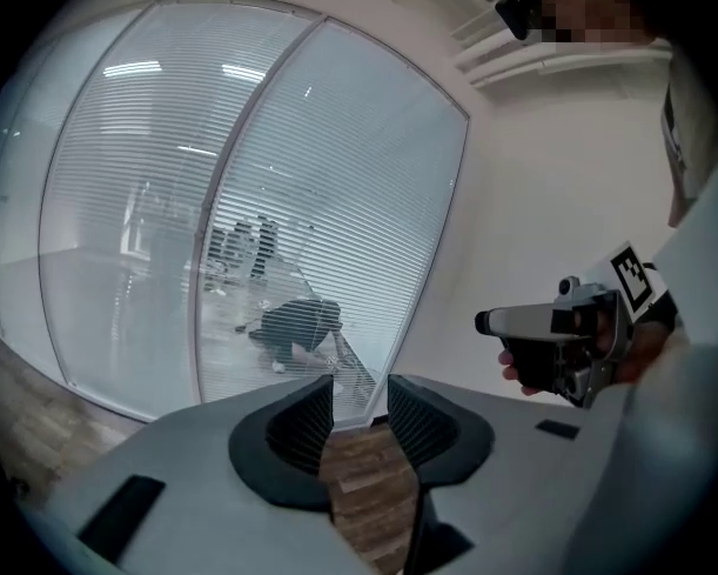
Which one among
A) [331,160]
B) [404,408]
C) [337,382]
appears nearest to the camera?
[404,408]

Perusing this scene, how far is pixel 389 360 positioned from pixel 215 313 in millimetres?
1011

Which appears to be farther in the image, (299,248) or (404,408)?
(299,248)

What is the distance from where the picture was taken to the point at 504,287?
2.638 feet

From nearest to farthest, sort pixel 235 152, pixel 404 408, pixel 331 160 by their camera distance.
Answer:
pixel 404 408
pixel 235 152
pixel 331 160

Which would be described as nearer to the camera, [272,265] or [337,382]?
[272,265]

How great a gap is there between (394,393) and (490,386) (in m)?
1.101

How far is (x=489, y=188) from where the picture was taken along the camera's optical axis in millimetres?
871

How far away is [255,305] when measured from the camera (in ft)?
2.270

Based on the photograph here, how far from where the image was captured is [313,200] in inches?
27.23

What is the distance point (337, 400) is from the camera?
1.016 meters

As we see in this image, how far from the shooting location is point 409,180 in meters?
0.852

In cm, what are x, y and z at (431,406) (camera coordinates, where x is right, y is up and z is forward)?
(2.9, -4.8, 6.0)

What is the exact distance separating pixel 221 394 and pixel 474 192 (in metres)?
1.842

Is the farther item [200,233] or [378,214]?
[378,214]

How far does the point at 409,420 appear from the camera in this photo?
0.074 m

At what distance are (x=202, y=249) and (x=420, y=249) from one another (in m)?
1.051

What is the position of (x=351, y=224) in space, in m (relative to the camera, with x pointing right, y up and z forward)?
(-0.032, 0.292, 0.790)

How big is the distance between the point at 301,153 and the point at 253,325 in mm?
758

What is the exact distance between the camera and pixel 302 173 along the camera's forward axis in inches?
25.30

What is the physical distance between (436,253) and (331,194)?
72.3 cm

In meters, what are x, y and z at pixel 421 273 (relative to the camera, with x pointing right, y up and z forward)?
(0.379, 0.087, 1.047)

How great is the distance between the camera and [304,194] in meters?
0.672
